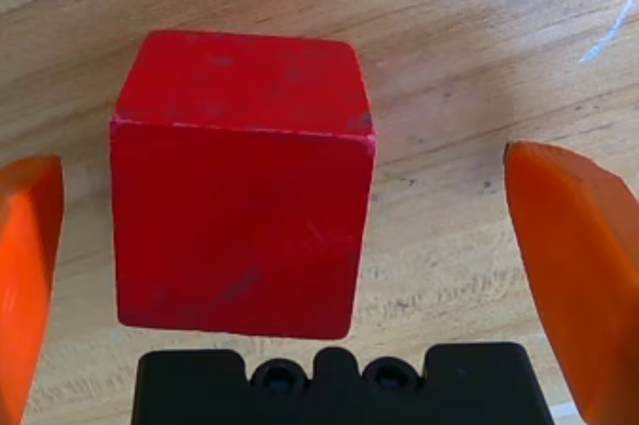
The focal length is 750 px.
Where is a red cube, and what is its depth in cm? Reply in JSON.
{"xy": [241, 183], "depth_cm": 10.9}
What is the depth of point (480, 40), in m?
0.144
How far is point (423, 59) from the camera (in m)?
0.146
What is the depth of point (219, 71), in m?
0.124
